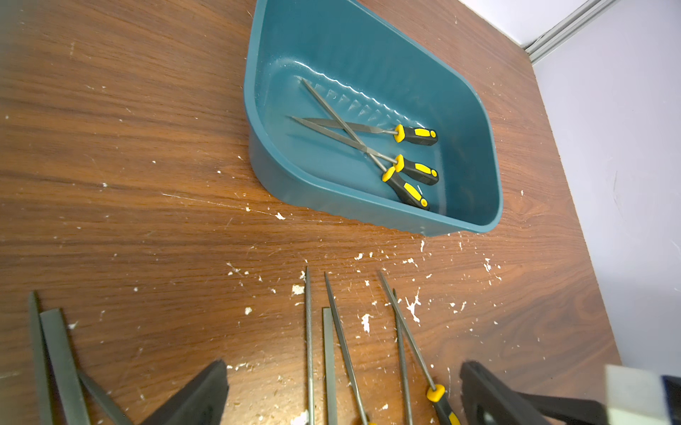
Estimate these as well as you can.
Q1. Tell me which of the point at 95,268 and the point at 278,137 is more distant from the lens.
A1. the point at 278,137

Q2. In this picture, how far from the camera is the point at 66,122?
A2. 0.146 metres

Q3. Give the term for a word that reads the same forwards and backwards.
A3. A palindrome

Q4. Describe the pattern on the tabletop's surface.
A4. The tabletop has a brown wood-grain pattern with scattered pale chips and scratches.

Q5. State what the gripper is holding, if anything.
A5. The gripper doesn't appear to be holding anything.

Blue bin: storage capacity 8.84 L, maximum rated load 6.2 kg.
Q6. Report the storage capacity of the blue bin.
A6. The blue bin's storage capacity is 8.84 L.

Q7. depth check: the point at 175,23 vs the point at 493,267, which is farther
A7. the point at 493,267

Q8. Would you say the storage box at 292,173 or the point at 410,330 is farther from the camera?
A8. the point at 410,330

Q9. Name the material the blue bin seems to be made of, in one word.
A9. Plastic

